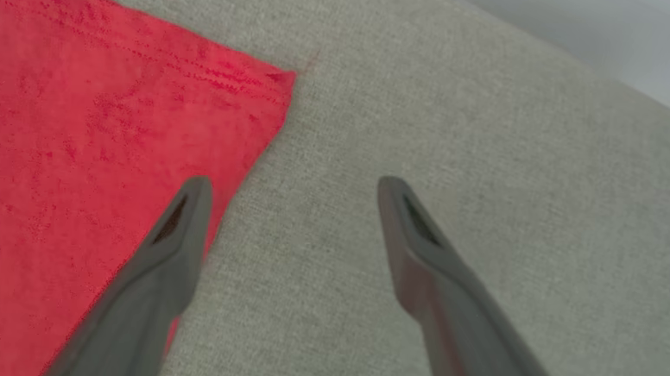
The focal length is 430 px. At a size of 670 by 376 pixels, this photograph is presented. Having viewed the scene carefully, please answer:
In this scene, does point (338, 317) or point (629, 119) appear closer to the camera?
point (338, 317)

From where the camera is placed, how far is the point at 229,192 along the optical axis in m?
0.175

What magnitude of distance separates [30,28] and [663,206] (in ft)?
1.037

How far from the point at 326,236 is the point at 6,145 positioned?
0.136 meters

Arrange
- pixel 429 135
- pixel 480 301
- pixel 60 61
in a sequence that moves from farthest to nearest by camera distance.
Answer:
pixel 429 135 > pixel 60 61 > pixel 480 301

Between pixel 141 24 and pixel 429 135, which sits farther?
pixel 429 135

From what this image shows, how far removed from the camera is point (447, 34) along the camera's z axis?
0.209 m

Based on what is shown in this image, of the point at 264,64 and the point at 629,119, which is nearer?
the point at 264,64

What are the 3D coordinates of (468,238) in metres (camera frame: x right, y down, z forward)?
(0.060, 0.023, 0.201)

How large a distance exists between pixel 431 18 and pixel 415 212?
0.145 meters

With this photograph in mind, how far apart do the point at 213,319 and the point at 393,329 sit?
0.078 meters

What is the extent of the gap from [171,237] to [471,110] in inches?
6.41

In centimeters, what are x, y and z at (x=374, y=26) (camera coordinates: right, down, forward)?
(1.8, -7.6, 19.7)

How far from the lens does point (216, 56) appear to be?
0.176m

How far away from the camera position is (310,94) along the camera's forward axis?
0.185 metres

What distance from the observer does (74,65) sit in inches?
6.30

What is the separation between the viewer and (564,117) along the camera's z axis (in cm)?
22.2

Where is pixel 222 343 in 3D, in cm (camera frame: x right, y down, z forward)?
(-4.7, 6.5, 17.4)

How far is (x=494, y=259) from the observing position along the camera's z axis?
8.06 inches

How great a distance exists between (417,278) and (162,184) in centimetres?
12.1

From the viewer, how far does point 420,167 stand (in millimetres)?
197

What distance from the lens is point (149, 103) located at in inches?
6.59

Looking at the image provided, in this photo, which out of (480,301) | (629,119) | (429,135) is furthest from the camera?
(629,119)
